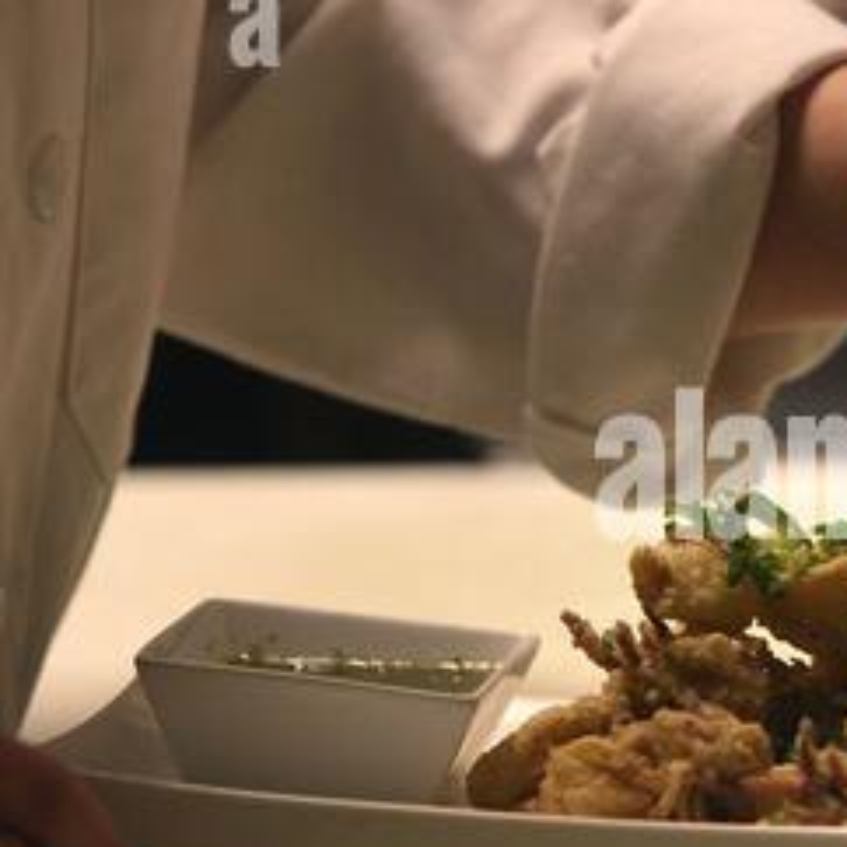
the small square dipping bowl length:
85mm
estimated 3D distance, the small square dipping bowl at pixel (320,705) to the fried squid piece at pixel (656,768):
92mm
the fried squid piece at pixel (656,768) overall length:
55mm
